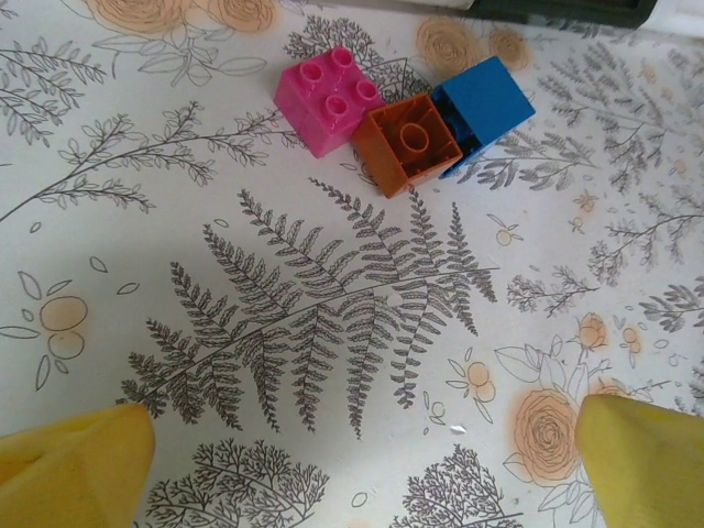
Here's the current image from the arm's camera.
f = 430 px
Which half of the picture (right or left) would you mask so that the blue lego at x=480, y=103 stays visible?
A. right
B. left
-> B.
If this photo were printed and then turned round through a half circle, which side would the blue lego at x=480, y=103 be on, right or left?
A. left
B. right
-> A.
